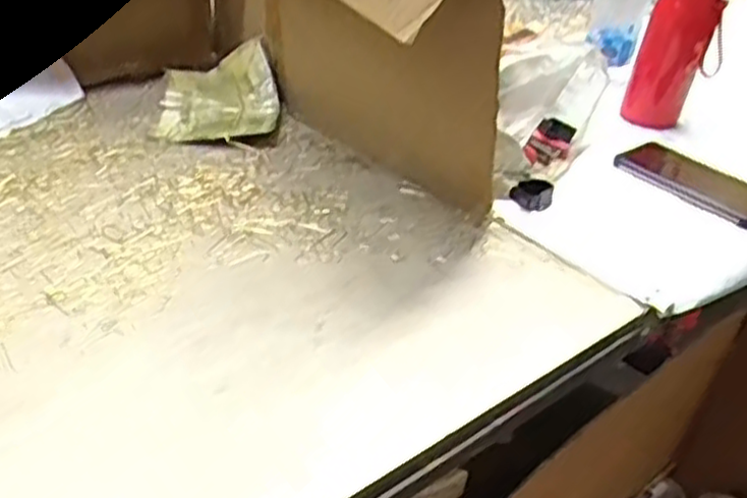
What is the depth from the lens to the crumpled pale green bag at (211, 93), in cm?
86.9
